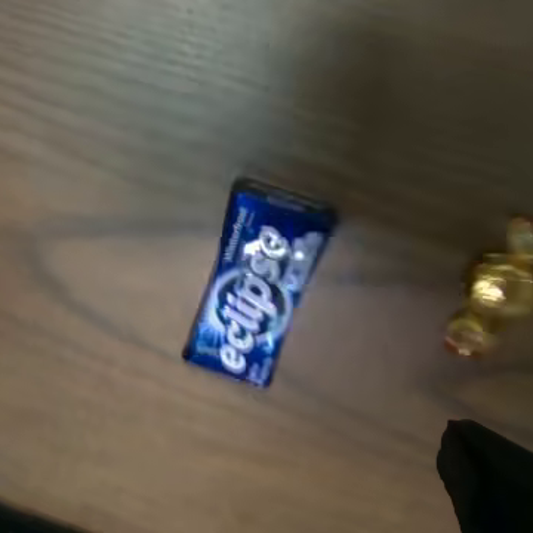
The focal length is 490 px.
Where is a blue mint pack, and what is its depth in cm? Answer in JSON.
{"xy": [258, 302], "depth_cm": 19.7}
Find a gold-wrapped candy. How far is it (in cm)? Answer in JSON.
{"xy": [501, 286], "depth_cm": 17.4}
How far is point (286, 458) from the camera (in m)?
0.235
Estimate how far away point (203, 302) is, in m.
0.206
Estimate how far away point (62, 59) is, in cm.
18.4
